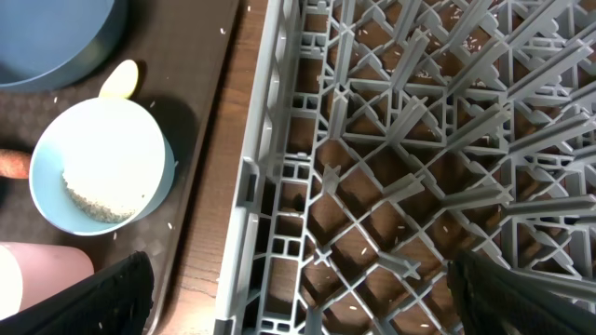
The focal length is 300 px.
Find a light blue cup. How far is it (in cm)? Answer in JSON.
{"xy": [106, 126], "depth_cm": 28.0}
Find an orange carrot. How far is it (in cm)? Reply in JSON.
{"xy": [15, 161], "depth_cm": 28.2}
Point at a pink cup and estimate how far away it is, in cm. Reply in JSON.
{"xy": [42, 269], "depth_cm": 22.1}
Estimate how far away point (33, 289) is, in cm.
20.9
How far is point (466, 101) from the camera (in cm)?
27.4
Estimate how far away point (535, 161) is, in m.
0.257
